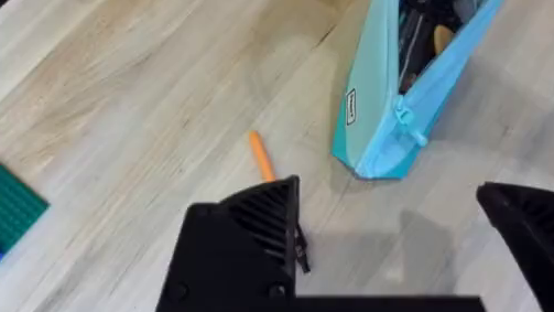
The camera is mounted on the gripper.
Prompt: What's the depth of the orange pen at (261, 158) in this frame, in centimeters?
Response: 39.7

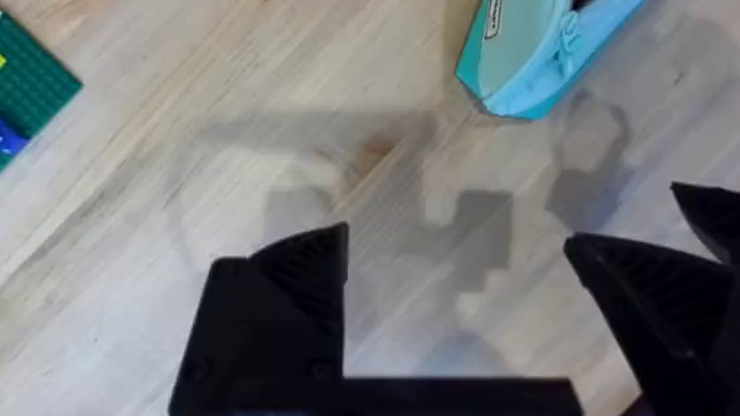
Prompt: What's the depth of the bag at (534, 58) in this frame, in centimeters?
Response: 30.4

